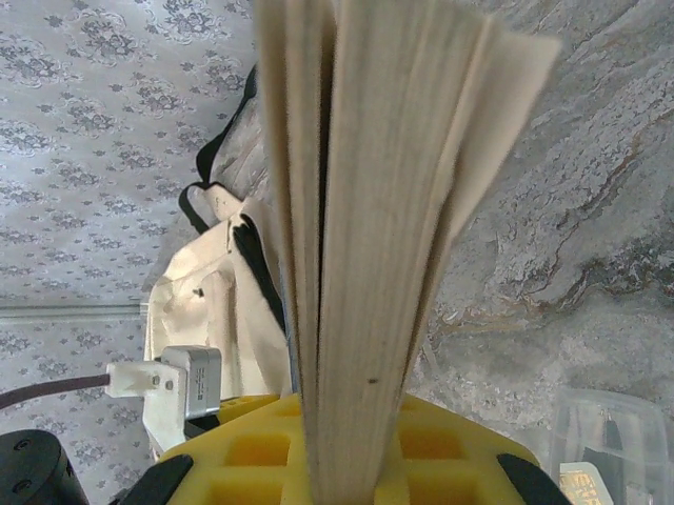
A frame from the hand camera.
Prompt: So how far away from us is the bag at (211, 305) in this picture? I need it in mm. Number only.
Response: 474

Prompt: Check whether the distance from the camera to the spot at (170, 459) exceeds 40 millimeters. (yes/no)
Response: yes

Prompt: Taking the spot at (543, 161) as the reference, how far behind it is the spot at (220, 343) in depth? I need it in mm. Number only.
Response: 228

